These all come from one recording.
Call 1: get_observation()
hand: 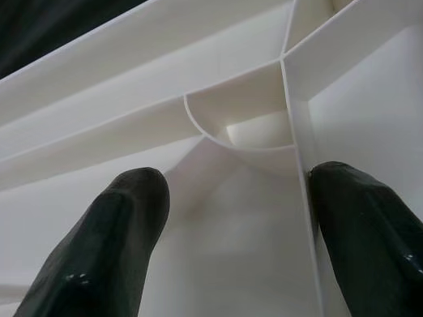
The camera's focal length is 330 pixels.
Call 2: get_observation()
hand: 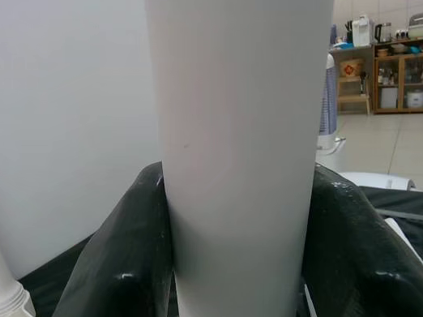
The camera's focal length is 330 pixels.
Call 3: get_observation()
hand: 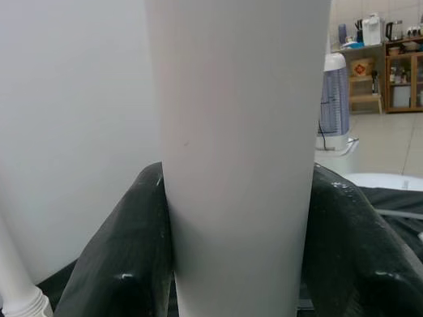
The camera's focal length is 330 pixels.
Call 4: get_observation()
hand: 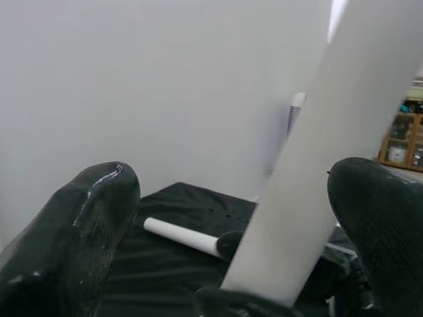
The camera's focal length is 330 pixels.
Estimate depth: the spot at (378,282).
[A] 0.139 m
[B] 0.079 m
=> B
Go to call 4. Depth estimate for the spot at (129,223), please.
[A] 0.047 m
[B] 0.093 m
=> B
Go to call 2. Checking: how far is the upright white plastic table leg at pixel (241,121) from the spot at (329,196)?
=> 0.028 m
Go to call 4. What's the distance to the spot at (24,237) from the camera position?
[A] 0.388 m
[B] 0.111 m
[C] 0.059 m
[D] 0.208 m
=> C
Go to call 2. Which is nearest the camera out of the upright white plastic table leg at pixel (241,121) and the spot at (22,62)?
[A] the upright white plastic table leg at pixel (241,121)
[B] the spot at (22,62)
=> A
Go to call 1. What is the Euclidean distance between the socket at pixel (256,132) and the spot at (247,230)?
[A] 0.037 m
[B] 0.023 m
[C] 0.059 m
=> A
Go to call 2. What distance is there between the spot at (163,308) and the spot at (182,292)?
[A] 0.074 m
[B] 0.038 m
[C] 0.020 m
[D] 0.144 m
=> C
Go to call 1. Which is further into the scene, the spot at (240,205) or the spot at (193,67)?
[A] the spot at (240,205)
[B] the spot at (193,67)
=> B
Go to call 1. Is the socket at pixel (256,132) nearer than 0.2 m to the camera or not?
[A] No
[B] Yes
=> B
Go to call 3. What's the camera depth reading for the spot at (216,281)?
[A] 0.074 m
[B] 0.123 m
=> A
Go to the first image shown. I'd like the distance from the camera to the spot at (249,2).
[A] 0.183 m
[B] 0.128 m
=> B
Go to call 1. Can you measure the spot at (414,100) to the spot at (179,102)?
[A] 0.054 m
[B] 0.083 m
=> B
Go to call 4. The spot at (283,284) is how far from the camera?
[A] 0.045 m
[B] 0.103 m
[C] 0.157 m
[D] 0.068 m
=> C
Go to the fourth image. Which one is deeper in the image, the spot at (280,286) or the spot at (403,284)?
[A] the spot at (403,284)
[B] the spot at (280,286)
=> B
